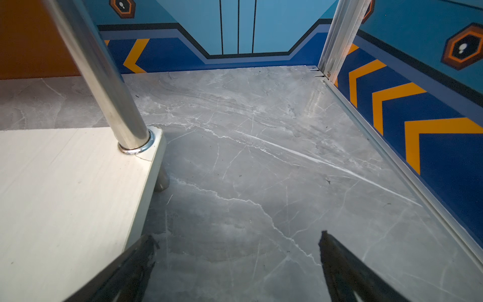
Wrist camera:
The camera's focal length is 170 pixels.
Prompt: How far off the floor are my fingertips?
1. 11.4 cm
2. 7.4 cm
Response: 2

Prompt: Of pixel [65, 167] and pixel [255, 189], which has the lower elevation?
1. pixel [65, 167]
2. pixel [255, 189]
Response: 2

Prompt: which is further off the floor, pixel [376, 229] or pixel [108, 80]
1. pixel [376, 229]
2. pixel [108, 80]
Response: 2

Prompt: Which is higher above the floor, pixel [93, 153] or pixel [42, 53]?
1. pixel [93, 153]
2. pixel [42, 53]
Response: 1

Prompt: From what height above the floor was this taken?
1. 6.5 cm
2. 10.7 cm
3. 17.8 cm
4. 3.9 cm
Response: 3

